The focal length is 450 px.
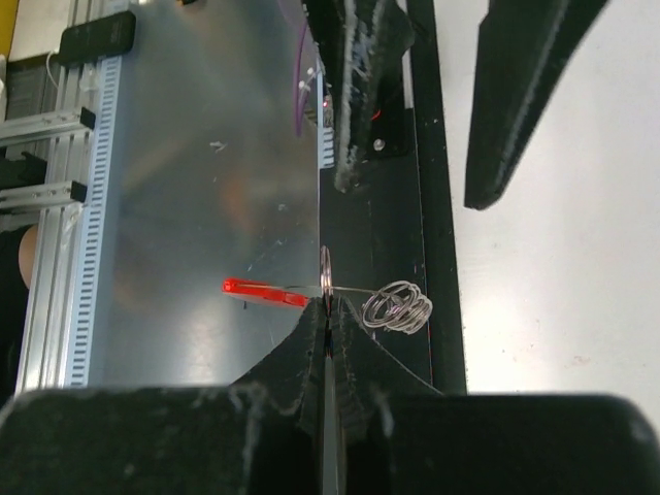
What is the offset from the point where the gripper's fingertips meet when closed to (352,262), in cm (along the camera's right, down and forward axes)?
(2.7, -0.1, 39.3)

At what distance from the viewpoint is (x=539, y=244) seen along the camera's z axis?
0.490 m

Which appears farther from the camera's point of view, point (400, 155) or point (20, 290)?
point (20, 290)

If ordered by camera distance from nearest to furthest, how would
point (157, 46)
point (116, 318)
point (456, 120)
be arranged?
1. point (456, 120)
2. point (116, 318)
3. point (157, 46)

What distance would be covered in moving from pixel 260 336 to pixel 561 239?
36.8cm

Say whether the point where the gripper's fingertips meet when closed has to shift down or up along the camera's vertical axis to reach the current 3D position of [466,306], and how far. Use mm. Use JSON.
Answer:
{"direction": "down", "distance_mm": 47}

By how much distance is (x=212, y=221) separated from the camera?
2.002ft

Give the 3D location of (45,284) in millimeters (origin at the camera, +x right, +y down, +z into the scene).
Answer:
(-426, 55, 664)

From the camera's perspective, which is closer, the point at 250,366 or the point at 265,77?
the point at 250,366

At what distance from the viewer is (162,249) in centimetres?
62.3

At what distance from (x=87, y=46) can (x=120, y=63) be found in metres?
0.071

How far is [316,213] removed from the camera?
0.570 metres

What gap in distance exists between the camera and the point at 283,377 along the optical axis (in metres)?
0.081

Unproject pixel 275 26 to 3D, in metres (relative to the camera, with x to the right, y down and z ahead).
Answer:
(-0.080, -0.327, 0.658)

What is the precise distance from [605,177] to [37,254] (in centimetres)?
78.5

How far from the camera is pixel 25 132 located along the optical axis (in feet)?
2.378

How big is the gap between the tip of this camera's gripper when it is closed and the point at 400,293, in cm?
38.3

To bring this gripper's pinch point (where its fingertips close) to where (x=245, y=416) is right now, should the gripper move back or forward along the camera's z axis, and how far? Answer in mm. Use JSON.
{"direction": "back", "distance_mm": 117}

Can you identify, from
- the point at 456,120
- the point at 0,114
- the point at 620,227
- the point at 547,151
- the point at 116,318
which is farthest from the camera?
the point at 0,114

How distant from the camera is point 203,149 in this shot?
0.642 metres

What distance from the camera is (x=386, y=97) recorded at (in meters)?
0.576

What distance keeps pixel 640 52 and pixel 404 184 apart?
307 mm

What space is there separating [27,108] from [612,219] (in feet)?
7.056

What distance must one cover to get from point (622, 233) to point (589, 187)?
0.061m

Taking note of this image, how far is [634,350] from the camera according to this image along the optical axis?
1.457 ft

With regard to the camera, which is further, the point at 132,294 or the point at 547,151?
the point at 132,294

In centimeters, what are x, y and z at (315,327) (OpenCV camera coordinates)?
(-0.4, 2.0, 11.1)
